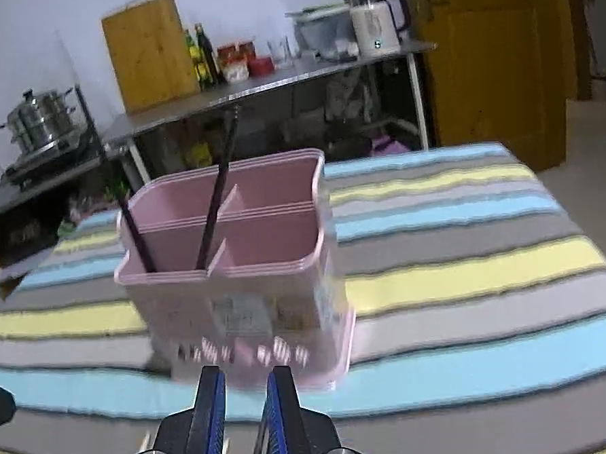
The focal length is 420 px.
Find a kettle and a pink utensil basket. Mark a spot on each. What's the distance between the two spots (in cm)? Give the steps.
Kettle: pixel (371, 7), depth ≈ 110.5 cm
Pink utensil basket: pixel (269, 298), depth ≈ 24.9 cm
Gap in the image plane ≈ 96.6 cm
Depth gap = 110.5 - 24.9 = 85.6 cm
Total distance = √(gap in the image plane² + depth gap²) = √(96.6² + 85.6²) = 129.1 cm
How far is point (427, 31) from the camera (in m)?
1.241
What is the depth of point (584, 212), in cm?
131.6
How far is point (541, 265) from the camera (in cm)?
29.1
